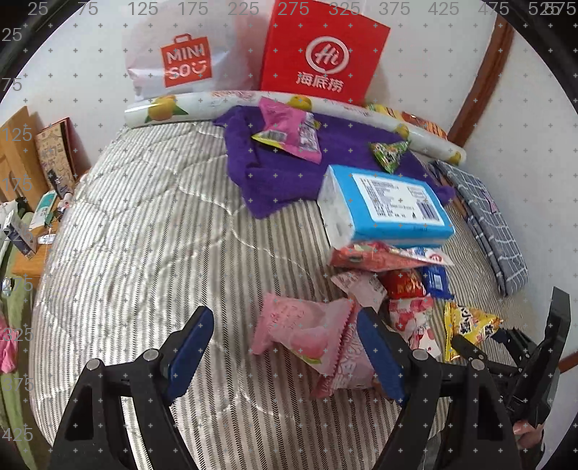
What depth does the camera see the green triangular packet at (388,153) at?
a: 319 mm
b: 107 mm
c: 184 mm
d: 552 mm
a

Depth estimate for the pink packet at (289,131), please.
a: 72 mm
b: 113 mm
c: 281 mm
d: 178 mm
c

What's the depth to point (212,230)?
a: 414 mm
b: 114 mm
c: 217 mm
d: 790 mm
c

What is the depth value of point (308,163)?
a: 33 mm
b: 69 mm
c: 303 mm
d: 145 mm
c

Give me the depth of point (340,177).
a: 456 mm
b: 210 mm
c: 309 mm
b

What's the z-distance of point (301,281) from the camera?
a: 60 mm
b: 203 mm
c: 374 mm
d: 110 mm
b

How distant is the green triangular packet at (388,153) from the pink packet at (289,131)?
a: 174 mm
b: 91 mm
a

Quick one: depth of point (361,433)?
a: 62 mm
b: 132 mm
b

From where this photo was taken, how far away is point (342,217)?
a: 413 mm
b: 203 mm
b

